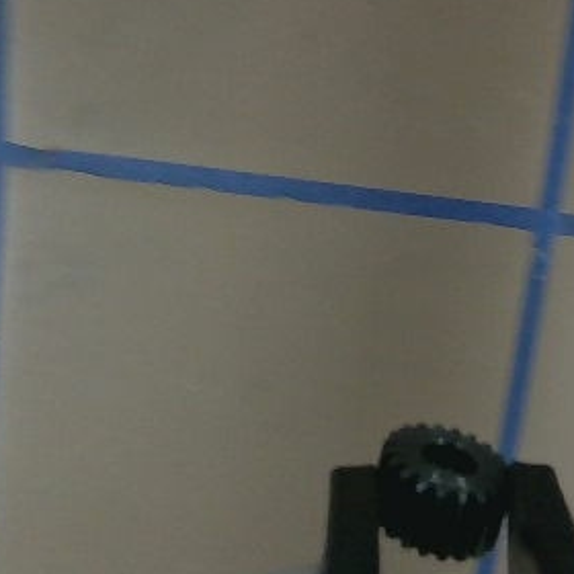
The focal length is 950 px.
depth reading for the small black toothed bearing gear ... 15.0 centimetres
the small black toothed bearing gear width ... 2.0 centimetres
